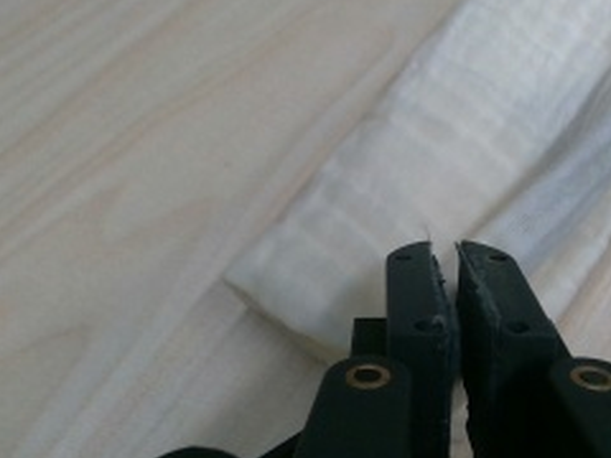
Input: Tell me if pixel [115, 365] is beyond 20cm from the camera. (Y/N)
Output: N
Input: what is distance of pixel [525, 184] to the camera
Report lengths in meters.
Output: ~0.108m
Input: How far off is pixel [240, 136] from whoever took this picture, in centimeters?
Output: ~15.7cm
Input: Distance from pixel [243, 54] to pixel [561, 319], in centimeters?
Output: ~11.5cm
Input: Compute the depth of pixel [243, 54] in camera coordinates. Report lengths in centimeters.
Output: ~16.8cm
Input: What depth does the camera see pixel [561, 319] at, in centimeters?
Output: ~11.8cm
